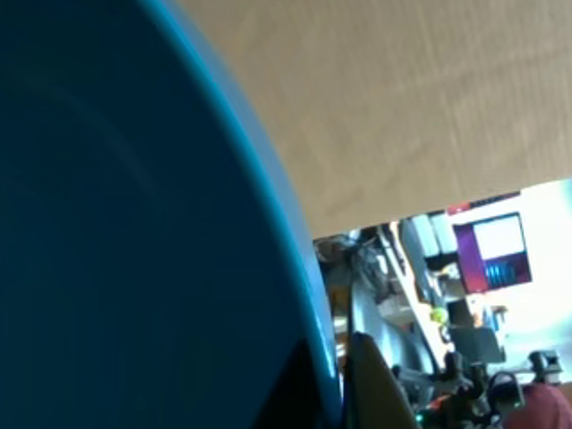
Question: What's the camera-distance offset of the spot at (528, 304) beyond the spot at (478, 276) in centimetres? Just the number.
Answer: 73.9

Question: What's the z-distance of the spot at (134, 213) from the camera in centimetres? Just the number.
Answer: 12.5

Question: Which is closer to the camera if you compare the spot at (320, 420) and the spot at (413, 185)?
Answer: spot at (320, 420)

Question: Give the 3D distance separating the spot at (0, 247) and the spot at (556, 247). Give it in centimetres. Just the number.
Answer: 412.0

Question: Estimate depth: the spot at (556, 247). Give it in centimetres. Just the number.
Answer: 379.7

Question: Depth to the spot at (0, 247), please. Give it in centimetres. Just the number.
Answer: 13.9

